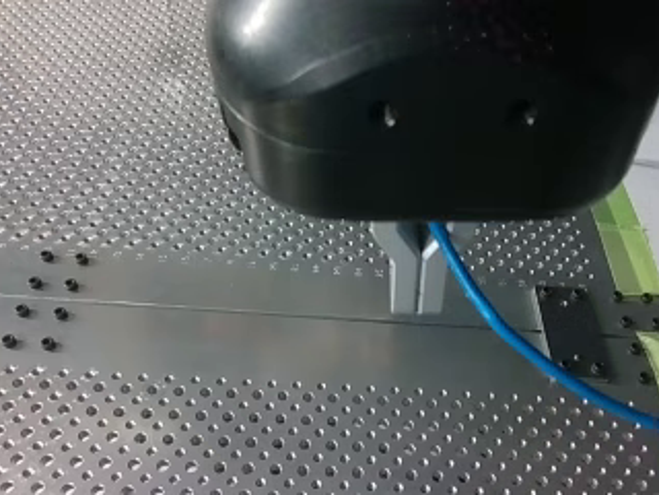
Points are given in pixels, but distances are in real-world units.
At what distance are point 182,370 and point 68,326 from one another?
10.3 centimetres

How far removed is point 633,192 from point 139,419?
0.568 metres

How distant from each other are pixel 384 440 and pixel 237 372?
129 millimetres

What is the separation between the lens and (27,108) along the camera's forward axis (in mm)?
715

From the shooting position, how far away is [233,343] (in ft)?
1.726

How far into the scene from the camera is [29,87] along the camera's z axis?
740 mm

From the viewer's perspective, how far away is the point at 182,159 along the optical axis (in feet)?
2.217

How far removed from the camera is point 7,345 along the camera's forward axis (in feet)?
1.671

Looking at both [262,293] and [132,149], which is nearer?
[262,293]

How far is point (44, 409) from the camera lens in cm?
47.8

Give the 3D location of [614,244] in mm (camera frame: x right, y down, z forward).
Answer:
(298, -3, 637)

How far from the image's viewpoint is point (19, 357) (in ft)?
1.658

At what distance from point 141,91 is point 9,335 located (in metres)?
0.345

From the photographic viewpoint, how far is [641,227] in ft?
2.156

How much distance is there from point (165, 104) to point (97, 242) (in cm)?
21.8

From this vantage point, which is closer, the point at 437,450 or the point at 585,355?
the point at 437,450

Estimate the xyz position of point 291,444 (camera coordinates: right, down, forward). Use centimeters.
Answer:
(-2.9, 14.8, 46.9)

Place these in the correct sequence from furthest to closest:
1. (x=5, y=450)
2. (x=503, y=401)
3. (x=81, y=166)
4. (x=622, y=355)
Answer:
1. (x=81, y=166)
2. (x=622, y=355)
3. (x=503, y=401)
4. (x=5, y=450)

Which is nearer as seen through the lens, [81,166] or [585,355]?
[585,355]

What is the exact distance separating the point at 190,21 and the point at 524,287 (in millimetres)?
572

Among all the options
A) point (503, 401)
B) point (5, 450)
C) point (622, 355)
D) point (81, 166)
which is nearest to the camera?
point (5, 450)

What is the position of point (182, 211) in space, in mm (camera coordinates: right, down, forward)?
(-144, -35, 626)

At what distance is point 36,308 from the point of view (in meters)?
0.537
